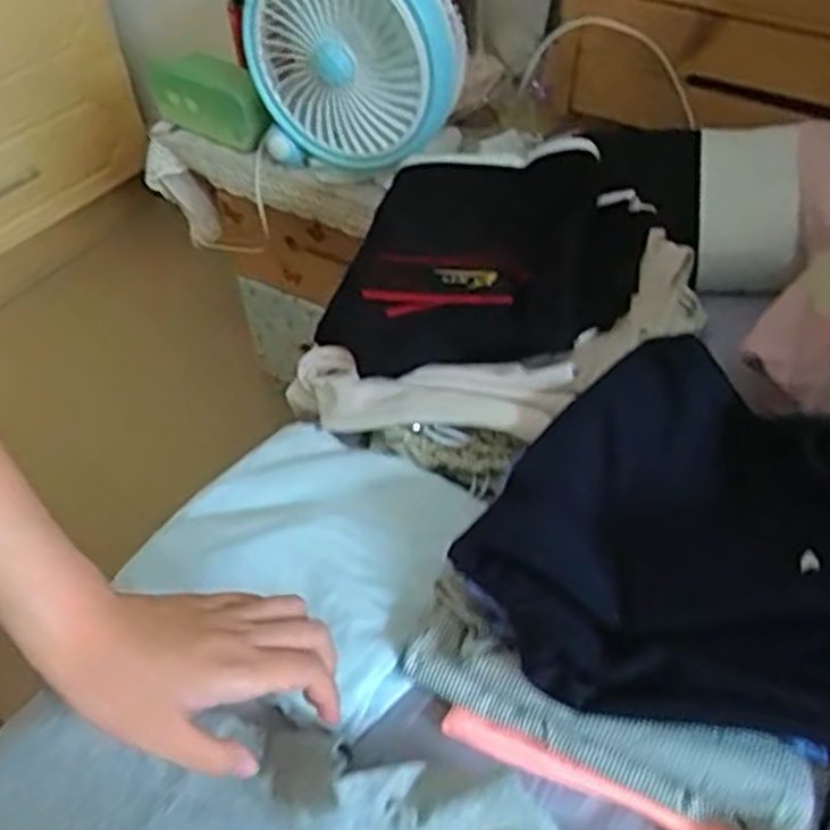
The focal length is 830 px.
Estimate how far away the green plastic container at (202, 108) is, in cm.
91.2
